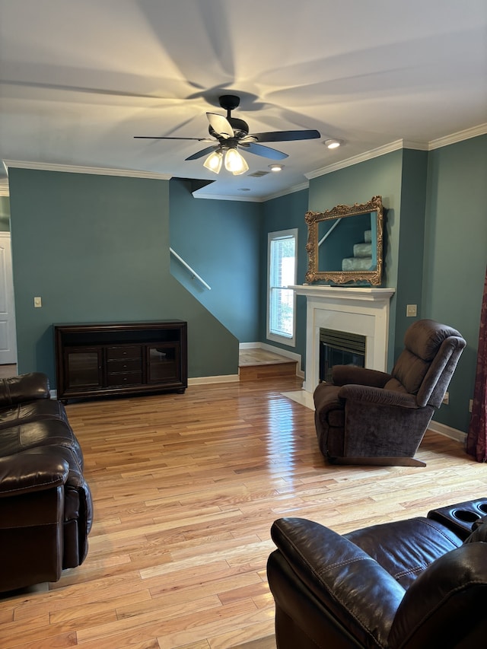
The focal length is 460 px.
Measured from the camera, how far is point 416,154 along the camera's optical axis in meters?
4.33

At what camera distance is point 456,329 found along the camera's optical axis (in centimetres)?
416

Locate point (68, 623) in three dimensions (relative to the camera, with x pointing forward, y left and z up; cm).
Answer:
(196, 74, -126)

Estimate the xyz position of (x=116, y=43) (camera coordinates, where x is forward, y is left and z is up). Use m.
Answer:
(2.46, 0.68, 1.49)

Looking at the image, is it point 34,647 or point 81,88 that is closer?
point 34,647

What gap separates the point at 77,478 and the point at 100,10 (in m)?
2.18

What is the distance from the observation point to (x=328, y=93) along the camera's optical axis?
3119mm

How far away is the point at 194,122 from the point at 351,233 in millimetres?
2057

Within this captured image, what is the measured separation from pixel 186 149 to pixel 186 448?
9.28 feet

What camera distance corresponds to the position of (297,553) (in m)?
1.39

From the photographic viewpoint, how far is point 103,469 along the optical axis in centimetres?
349

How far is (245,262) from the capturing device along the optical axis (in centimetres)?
776

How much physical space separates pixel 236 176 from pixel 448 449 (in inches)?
157

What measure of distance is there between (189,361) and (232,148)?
3.45 metres

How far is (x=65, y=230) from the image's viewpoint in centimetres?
547

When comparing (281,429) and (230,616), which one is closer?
(230,616)

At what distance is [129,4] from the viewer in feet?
6.88

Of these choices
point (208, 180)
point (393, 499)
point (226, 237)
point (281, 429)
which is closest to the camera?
point (393, 499)

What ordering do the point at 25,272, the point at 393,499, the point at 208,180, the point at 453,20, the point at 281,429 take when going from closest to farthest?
the point at 453,20 < the point at 393,499 < the point at 281,429 < the point at 25,272 < the point at 208,180

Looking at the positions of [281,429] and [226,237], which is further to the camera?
[226,237]

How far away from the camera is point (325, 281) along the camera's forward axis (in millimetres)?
5410

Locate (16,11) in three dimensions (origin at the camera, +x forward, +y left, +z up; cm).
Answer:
(215, 105, 145)

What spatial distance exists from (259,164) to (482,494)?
3.90 meters
